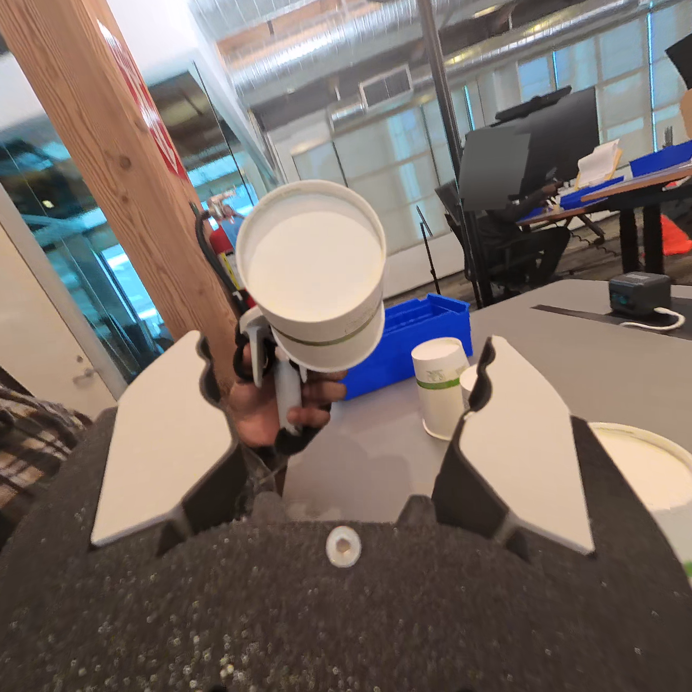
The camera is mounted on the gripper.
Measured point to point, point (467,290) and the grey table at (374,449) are 4.16 metres apart.
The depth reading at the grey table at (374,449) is 0.41 metres.
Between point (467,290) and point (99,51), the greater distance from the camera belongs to point (467,290).
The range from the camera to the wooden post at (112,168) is 0.66 metres.
